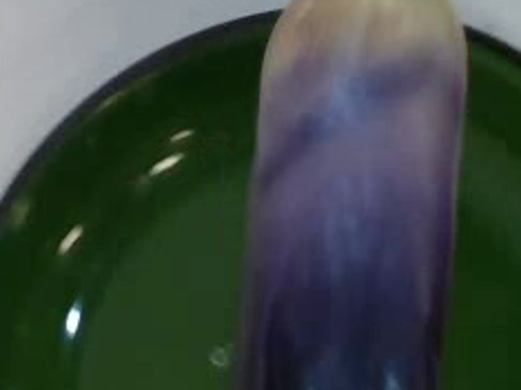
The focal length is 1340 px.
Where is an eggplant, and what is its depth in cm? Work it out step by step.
Location: (346, 273)
Edge pixels: (242, 322), (444, 324)
Apparent size = sqrt((444 - 242)**2 + (324 - 322)**2) = 202 px
Physical size ~ 2.4 cm
Distance = focal length * physical size / apparent size = 1340 * 2.4 / 202 = 15.9 cm
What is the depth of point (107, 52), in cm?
46.8
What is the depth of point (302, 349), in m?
0.157
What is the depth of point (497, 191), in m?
0.405
